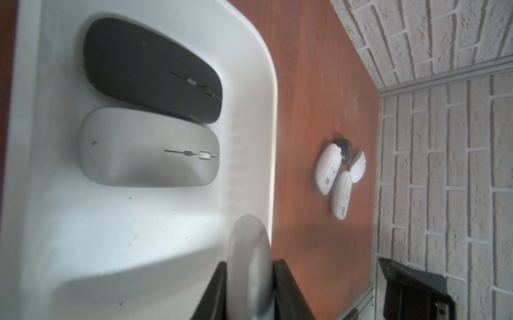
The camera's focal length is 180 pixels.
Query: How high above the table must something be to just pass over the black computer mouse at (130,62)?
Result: 2.4 centimetres
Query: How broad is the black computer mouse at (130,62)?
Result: 5.6 centimetres
